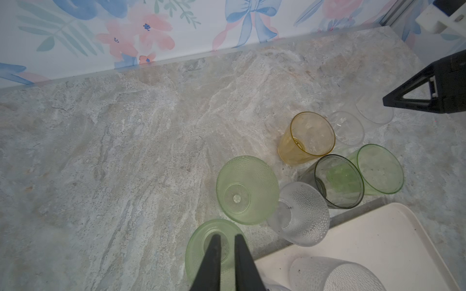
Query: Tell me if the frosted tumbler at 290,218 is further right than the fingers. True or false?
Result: True.
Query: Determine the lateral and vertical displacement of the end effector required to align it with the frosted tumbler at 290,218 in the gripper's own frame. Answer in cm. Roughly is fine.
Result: 11 centimeters right, 14 centimeters down.
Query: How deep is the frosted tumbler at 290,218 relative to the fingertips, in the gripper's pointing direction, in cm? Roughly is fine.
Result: 14 centimeters.
